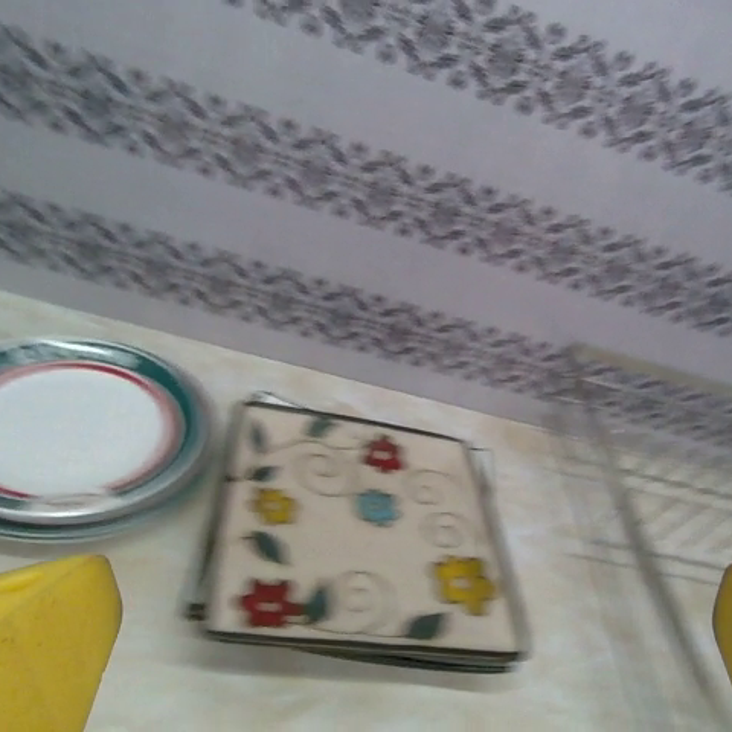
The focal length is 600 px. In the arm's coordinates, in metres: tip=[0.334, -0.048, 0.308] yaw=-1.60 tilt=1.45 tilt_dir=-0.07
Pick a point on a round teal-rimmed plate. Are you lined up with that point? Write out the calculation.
Round teal-rimmed plate: pixel (64, 430)
Going straight down, the gripper lands: below the image
Error right in the image ≈ -0.174 m
Error up in the image ≈ 0.271 m
Image right, in the arm's axes = (cos(yaw), sin(yaw)) = (cos(-1.60), sin(-1.60)) = (-0.029, -1.000)
Image up, in the arm's axes = (-sin(yaw), cos(yaw)) = (1.000, -0.029)
Move = error right · image right + error up · image up = -0.174 · (-0.029, -1.000) + 0.271 · (1.000, -0.029) = (0.276, 0.166) m
Goal = tip + move = (0.334, -0.048) + (0.276, 0.166) = (0.610, 0.118) m
Length of the move = √(0.276² + 0.166²) = 0.322 m
Lined up (within 0.02 m)? 0.322 ≥ 0.02, so no
